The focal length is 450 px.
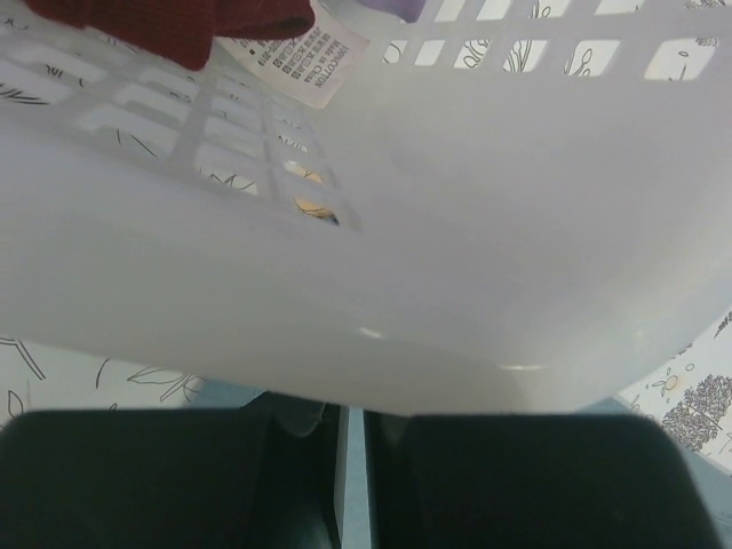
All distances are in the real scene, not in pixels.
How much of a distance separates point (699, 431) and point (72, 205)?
13.41 inches

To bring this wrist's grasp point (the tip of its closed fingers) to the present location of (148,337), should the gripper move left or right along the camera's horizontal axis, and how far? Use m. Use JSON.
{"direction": "left", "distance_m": 0.016}

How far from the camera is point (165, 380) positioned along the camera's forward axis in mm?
147

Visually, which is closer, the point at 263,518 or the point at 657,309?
the point at 263,518

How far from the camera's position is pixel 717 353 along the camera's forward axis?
0.807 ft

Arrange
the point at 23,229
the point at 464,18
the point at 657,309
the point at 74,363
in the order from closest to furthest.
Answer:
the point at 23,229 < the point at 657,309 < the point at 464,18 < the point at 74,363

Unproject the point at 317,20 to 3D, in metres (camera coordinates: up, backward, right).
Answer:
(0.063, -0.109, -0.010)

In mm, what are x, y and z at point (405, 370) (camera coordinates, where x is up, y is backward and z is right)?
(-10, -47, 5)

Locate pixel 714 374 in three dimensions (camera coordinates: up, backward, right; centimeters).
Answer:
(-5.5, -25.2, 20.3)

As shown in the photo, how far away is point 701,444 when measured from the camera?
0.272 metres

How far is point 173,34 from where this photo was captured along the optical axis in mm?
73

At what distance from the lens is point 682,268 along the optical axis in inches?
2.14

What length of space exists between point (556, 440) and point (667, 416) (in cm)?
27.9

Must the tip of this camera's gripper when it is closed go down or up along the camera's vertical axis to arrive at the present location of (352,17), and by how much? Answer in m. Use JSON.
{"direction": "up", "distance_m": 0.086}

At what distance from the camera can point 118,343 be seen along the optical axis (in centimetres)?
3.7

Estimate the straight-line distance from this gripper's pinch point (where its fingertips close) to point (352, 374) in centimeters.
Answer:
10.4

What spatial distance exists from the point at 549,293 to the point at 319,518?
0.146ft

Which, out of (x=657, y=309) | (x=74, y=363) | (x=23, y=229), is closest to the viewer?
(x=23, y=229)

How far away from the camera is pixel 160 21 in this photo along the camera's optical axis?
7.1 cm

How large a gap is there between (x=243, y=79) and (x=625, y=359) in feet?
0.314

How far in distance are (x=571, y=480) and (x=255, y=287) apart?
2.9 centimetres

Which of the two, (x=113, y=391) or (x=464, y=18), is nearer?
(x=464, y=18)

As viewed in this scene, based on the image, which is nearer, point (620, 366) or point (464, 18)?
point (620, 366)

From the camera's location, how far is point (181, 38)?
74 millimetres

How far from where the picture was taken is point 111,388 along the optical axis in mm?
143

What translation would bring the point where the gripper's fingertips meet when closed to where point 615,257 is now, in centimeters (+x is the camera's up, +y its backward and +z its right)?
(2.1, 9.0, 3.6)

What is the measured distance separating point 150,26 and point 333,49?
0.052 metres
